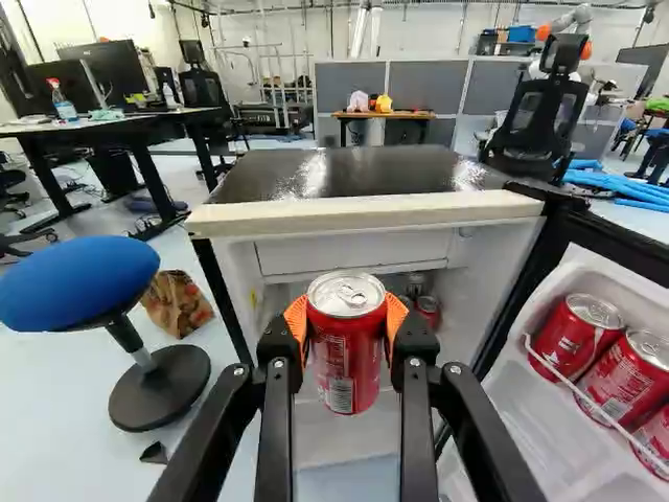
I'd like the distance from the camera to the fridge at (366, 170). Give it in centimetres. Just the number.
42.4

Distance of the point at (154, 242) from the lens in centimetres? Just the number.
183.1

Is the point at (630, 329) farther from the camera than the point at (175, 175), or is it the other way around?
point at (175, 175)

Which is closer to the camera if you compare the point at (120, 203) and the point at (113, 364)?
point at (113, 364)

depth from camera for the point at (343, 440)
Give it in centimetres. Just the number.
73.7

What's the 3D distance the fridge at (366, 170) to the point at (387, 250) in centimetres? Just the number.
14.1

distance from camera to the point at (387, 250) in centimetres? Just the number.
40.3

